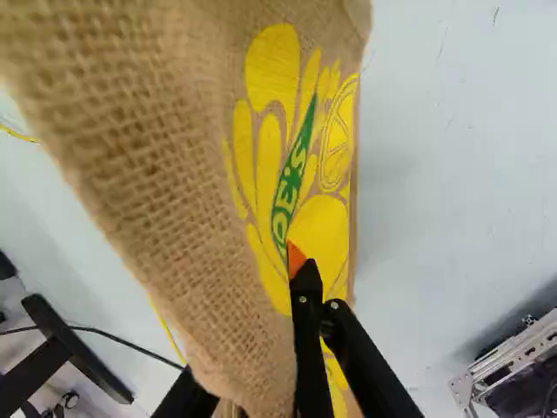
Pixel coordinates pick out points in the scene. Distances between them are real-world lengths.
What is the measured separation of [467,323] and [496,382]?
117 millimetres

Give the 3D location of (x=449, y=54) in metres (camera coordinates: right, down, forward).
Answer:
(0.228, -0.231, 0.285)

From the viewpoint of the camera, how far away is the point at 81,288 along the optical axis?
63.1 cm

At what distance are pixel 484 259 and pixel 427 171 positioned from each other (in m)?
0.226

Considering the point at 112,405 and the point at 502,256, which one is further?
the point at 112,405

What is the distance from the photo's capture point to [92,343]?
2.482ft

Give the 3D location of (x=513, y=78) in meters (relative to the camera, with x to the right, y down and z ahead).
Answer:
(0.323, -0.200, 0.283)

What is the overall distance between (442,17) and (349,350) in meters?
0.416

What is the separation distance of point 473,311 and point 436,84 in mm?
482

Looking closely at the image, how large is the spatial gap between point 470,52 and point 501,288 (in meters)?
0.450

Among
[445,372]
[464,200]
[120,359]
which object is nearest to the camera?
[464,200]

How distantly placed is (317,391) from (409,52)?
0.404m

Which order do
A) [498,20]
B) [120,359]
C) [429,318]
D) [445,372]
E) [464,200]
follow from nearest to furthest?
[498,20]
[464,200]
[429,318]
[445,372]
[120,359]

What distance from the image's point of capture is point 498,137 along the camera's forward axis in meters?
0.317

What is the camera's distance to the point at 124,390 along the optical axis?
851 millimetres

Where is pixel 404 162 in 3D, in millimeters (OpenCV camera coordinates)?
(200, -96, 355)

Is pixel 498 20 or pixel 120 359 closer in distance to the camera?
pixel 498 20

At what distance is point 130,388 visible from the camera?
2.831 ft

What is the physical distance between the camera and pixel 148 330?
661mm

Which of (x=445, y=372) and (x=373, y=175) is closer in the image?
(x=373, y=175)

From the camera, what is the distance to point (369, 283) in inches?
18.37

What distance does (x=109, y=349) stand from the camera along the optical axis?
0.752 metres

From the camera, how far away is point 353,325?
0.367 feet
